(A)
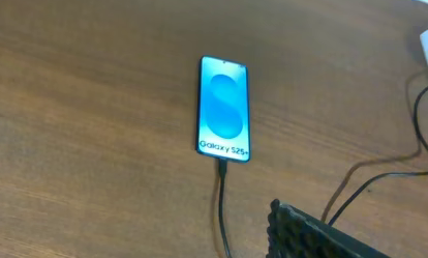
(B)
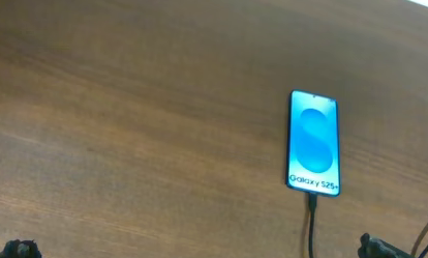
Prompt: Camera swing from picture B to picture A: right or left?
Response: right

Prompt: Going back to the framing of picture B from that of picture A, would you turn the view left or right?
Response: left

